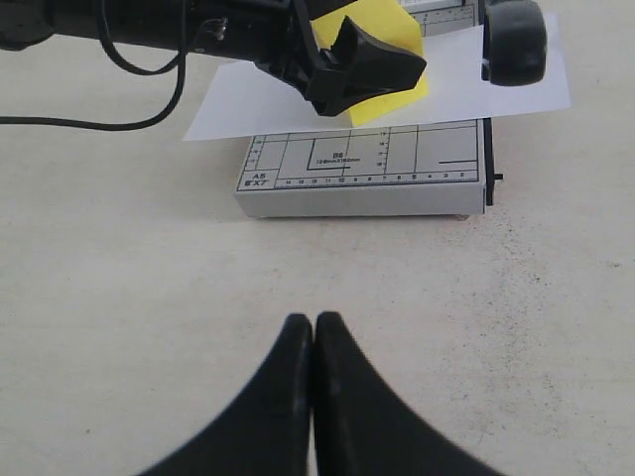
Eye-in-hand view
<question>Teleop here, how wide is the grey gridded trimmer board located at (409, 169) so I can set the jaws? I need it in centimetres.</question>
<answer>Around 6.6 cm across.</answer>
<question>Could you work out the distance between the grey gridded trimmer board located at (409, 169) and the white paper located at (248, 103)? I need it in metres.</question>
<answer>roughly 0.168 m</answer>
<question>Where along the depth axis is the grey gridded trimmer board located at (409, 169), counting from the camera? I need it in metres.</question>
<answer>Roughly 0.332 m.</answer>
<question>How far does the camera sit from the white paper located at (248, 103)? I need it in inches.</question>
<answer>It's 16.8 in away.</answer>
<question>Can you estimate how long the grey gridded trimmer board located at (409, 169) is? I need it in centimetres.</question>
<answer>It's about 17.6 cm long.</answer>
